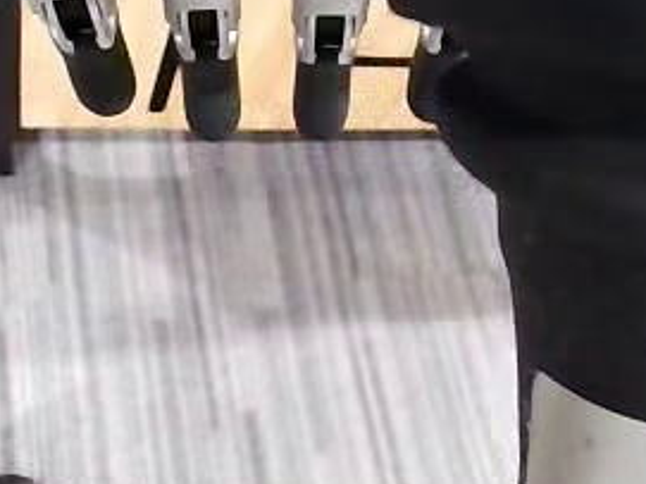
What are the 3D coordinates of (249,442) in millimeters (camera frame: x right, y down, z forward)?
(-67, 181, 636)

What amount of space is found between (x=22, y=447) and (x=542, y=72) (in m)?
0.598

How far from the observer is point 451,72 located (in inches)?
2.95

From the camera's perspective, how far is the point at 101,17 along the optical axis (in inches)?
6.06

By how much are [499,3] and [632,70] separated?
12 mm

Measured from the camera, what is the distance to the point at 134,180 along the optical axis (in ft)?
2.288

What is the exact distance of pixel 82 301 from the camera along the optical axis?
24.94 inches

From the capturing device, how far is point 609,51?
5.9 cm

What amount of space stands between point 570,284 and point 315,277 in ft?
2.160

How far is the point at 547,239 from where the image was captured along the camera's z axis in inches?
2.90

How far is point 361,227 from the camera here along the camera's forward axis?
2.548 ft

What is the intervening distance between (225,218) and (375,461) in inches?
10.96

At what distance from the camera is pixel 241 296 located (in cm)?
69.2

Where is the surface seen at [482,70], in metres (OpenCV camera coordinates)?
(0.015, -0.016, 0.070)

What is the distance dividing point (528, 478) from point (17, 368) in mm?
579

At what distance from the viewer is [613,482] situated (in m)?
0.081

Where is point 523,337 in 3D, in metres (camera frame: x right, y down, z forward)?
(0.023, 0.011, 0.085)

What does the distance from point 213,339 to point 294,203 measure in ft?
0.574
